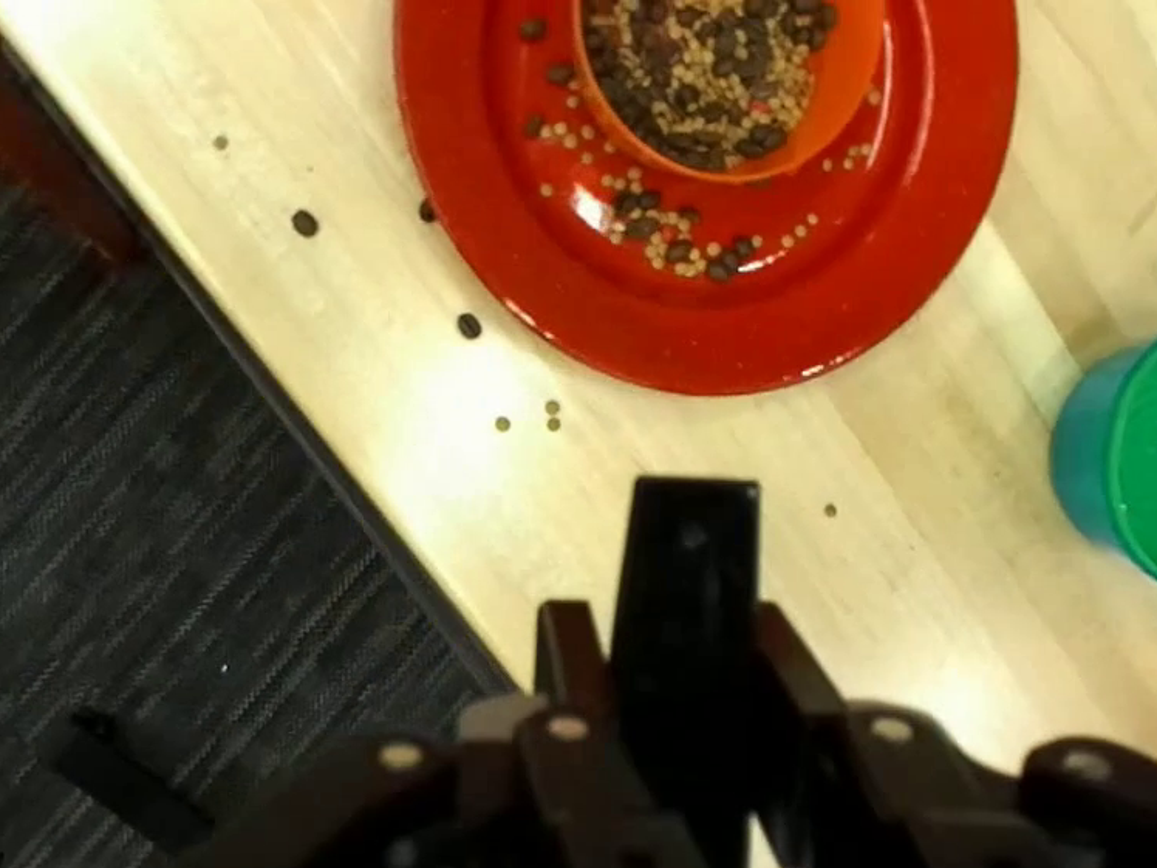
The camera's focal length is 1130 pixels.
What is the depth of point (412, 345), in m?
0.460
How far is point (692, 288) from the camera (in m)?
0.475
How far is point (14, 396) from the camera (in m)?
1.403
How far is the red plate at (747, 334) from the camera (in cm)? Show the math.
Real span ~ 23.8 cm
Edge pixels: (430, 197), (990, 197)
Span in the image = 990 - 430 = 560 px
Distance from the camera = focal length * real span / span in the image = 1130 * 23.8 / 560 = 48.0 cm
